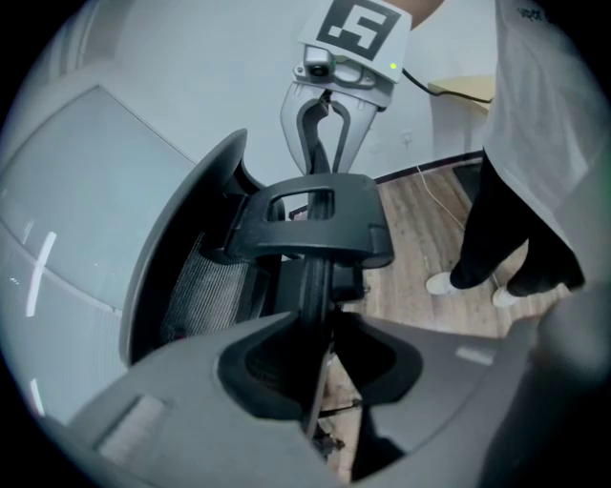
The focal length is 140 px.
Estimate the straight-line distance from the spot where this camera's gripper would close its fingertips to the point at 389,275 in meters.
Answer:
1.08

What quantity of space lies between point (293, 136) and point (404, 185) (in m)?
1.49

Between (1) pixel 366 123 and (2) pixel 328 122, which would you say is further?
(2) pixel 328 122

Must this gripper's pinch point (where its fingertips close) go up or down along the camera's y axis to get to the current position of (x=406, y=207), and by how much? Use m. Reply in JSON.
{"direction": "up", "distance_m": 0.364}

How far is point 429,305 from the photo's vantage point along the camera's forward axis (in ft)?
2.41

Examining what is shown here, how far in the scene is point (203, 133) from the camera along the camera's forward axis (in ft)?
3.01

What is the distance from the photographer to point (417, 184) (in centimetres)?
111.2

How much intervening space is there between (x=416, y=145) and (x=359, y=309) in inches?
58.68

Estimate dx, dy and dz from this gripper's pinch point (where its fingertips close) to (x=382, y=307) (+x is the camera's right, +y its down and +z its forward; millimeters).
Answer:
(534, 414, 803)

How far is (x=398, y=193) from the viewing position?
1.19 m

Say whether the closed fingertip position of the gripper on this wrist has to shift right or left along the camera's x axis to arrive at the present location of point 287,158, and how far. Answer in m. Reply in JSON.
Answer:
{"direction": "left", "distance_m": 0.178}

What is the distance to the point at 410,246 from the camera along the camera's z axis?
3.171 feet

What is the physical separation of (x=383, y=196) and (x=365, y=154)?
434mm

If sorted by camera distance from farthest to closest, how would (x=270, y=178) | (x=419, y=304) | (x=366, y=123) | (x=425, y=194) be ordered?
1. (x=270, y=178)
2. (x=425, y=194)
3. (x=419, y=304)
4. (x=366, y=123)

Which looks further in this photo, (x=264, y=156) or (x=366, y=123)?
(x=264, y=156)

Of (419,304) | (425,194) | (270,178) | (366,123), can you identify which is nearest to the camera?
(366,123)

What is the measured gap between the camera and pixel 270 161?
121.1cm

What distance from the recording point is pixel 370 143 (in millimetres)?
1025

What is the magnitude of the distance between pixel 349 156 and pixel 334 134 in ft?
3.70

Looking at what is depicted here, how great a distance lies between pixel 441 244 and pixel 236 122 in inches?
72.38

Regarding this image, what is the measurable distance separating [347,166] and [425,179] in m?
1.51

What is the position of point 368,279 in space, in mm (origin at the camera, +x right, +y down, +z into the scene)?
(485, 291, 1053)

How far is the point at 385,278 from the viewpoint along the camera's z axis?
0.99 meters

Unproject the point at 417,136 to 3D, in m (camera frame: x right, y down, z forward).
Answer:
(0.944, -0.904, 0.877)

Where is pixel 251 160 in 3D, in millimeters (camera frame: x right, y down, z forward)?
(-515, -768, 1193)

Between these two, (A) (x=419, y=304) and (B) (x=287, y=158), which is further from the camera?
(B) (x=287, y=158)

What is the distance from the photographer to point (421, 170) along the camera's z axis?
44.11 inches
